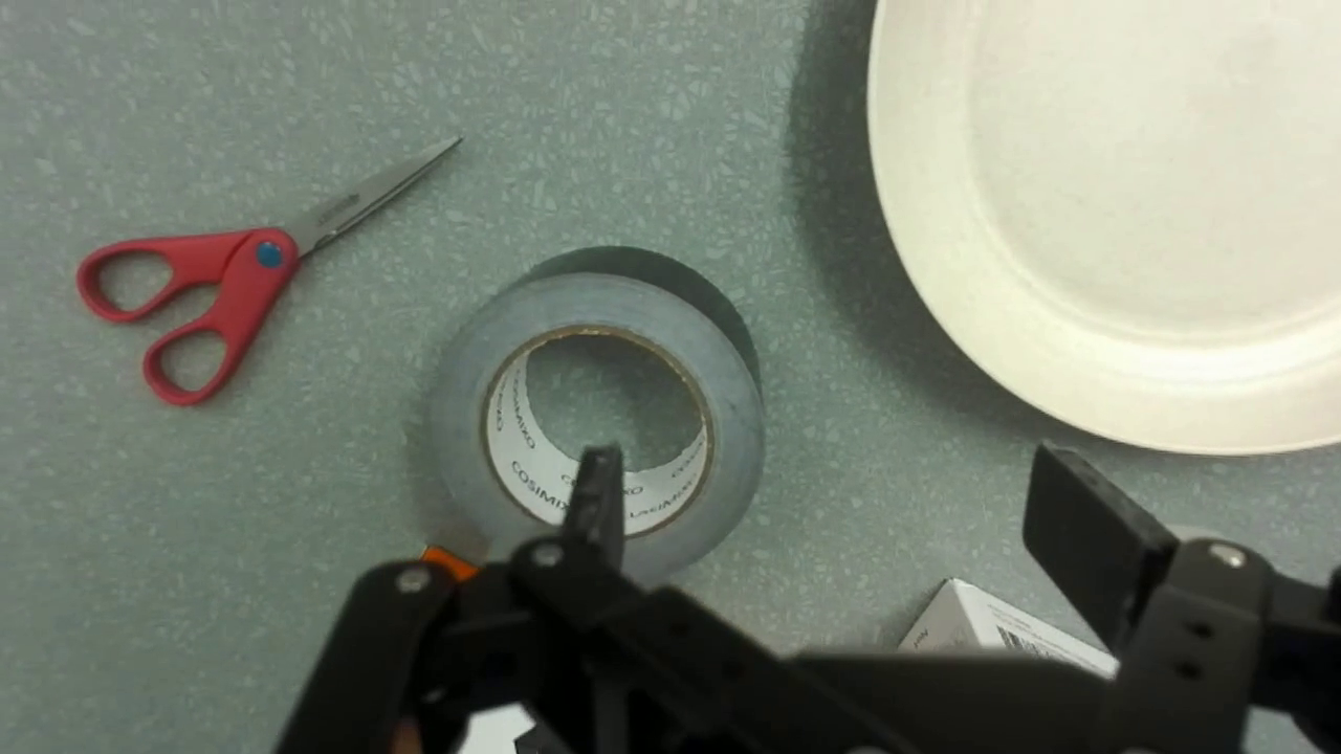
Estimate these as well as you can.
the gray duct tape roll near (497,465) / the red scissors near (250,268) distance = 12.7 centimeters
